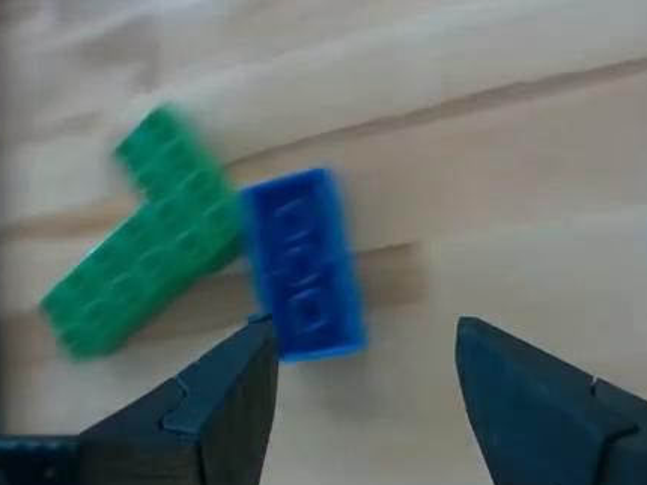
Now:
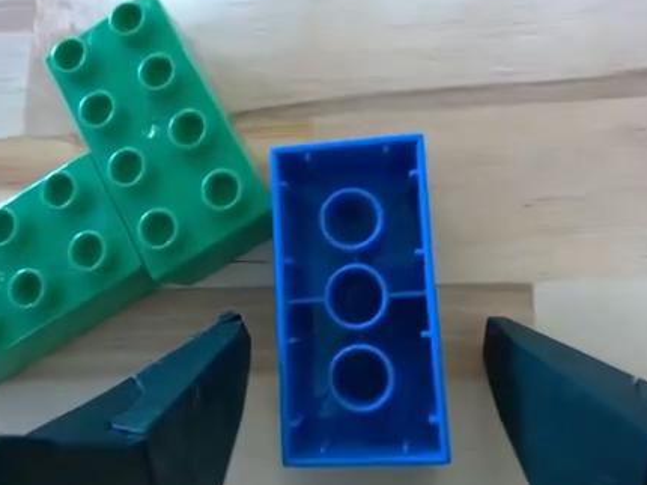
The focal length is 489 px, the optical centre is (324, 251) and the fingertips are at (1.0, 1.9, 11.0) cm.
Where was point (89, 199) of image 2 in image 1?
[147, 232]
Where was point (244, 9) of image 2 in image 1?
[224, 97]
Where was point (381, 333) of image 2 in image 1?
[318, 285]
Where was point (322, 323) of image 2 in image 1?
[285, 283]
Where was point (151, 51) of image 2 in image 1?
[169, 141]
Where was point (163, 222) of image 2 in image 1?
[189, 240]
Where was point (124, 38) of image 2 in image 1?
[153, 135]
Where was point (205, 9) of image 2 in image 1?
[200, 100]
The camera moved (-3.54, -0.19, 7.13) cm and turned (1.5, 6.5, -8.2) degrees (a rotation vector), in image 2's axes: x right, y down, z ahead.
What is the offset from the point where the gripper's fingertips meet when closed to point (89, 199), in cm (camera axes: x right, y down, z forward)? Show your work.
Match in image 1: (147, 232)
Lens distortion: small
Without the rotation = (147, 232) rotated by (-1.5, -6.5, 8.2) degrees = (86, 214)
Parallax in y = 214 - 199 = 15 px
Pixels from centre = 214 - 251 = -37 px
Depth = (focal length * move down - pixels from centre * move ahead) / parallax = (489 * (-0.19) - (-37) * 7.13) / 15 = (-92.91 - (-263.81)) / 15 = 170.9 / 15 = 11.4 cm
Right of the camera = (x - centre x) * depth / focal length = (89 - 324) * 11.4 / 489 = -5.5 cm
Down from the camera = (y - centre y) * depth / focal length = (199 - 251) * 11.4 / 489 = -1.2 cm
From the fingertips = (right, down, depth) - fingertips = (-5.5, -1.2, 11.4) - (1.0, 1.9, 11.0) = (-6.5, -3.1, 0.4) cm
Between the fingers? no
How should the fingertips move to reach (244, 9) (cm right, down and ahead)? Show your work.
Match in image 1: (224, 97)
Lens distortion: small
Without the rotation = (224, 97) rotated by (-1.5, -6.5, 8.2) degrees = (189, 90)
Parallax in y = 90 - 9 = 81 px
Pixels from centre = 90 - 251 = -161 px
Depth = (focal length * move down - pixels from centre * move ahead) / parallax = (489 * (-0.19) - (-161) * 7.13) / 81 = (-92.91 - (-1147.93)) / 81 = 1055.02 / 81 = 13.0 cm
Right of the camera = (x - centre x) * depth / focal length = (244 - 324) * 13.0 / 489 = -2.1 cm
Down from the camera = (y - centre y) * depth / focal length = (9 - 251) * 13.0 / 489 = -6.4 cm
From the fingertips = (right, down, depth) - fingertips = (-2.1, -6.4, 13.0) - (1.0, 1.9, 11.0) = (-3.1, -8.3, 2.0) cm
Between the fingers? no
